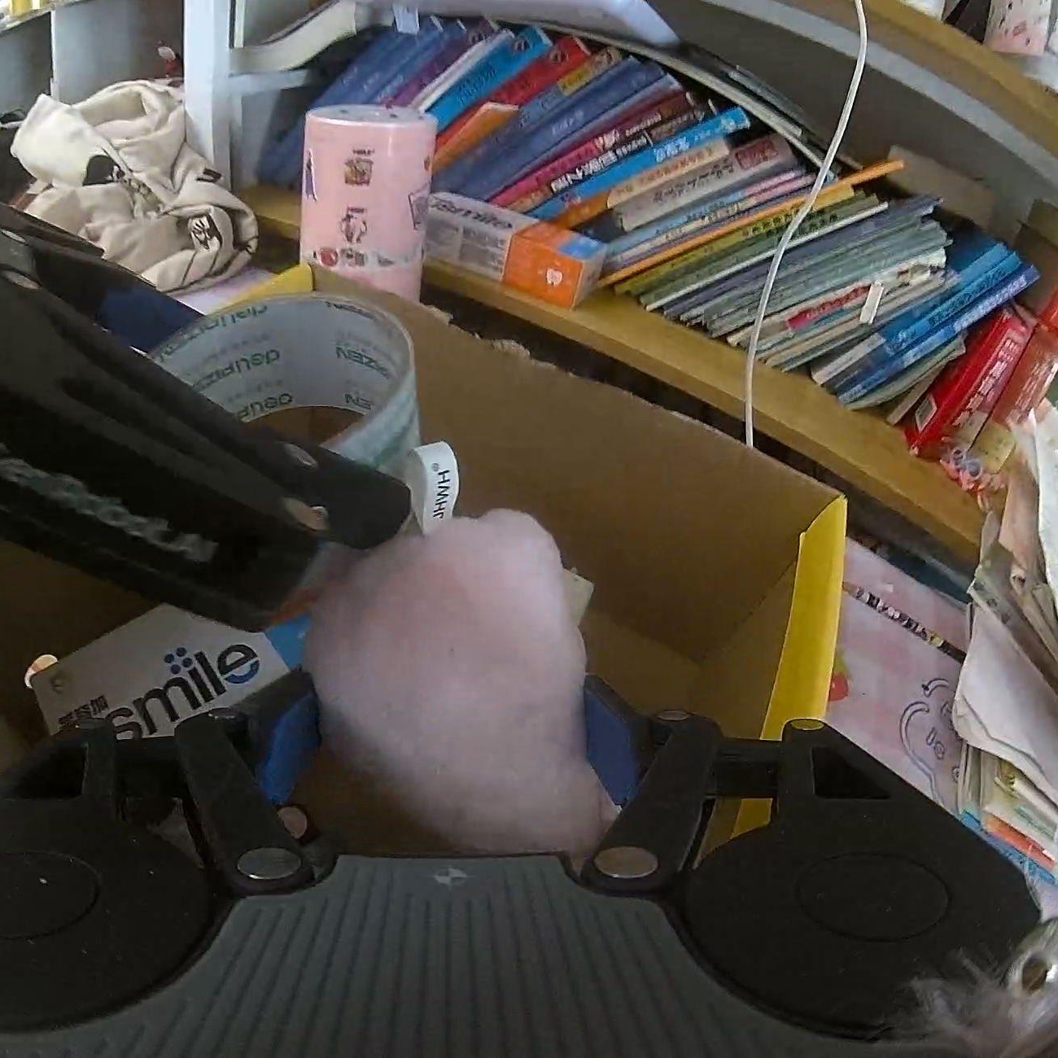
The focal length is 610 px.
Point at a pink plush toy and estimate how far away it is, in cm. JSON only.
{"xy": [446, 652], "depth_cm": 12.2}
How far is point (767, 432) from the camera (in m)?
0.374
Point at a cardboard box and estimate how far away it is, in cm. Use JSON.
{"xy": [708, 548], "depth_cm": 22.6}
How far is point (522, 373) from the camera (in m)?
0.224
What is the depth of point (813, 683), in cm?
13.5
